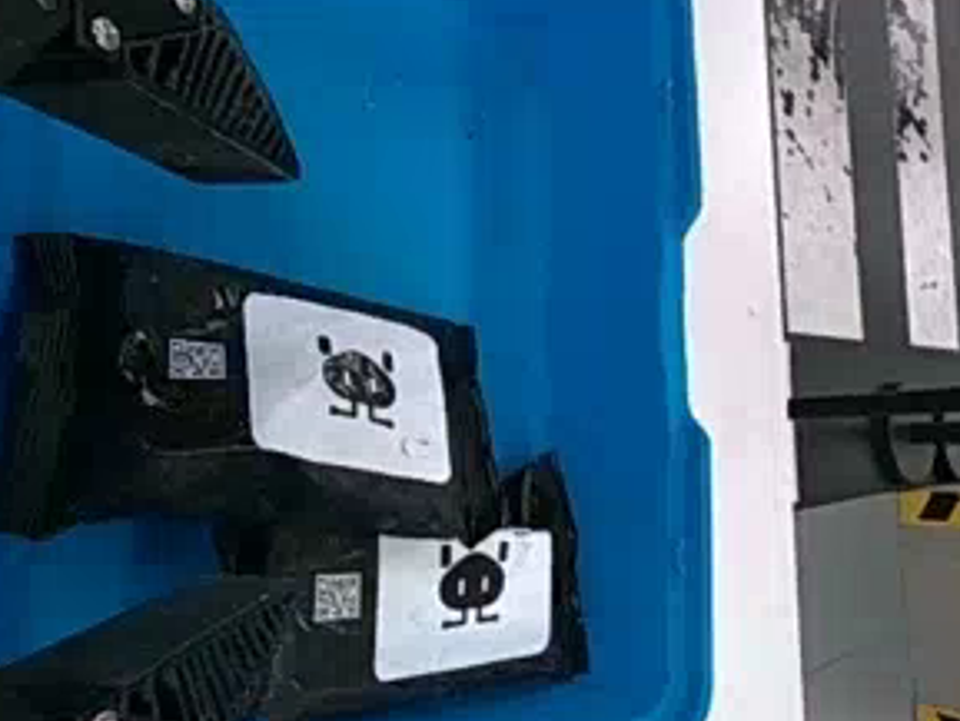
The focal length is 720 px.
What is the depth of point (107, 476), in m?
0.180
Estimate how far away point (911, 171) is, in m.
2.419
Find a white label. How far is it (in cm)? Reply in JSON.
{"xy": [343, 367], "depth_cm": 21.4}
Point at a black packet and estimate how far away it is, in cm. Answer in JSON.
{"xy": [234, 393], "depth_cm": 19.2}
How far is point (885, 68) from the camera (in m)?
2.342
